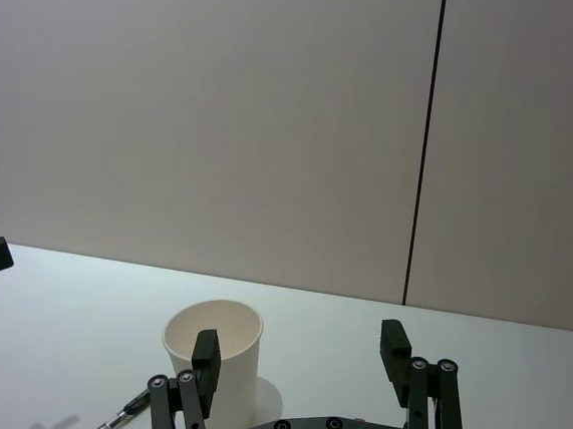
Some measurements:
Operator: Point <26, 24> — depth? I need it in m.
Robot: about 0.503m
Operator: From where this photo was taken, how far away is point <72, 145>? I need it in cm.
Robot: about 57.7cm
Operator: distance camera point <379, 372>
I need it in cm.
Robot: about 48.1cm
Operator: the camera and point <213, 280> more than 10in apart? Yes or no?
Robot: yes
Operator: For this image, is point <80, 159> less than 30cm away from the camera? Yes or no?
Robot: no
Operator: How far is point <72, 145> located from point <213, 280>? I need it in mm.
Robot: about 284mm
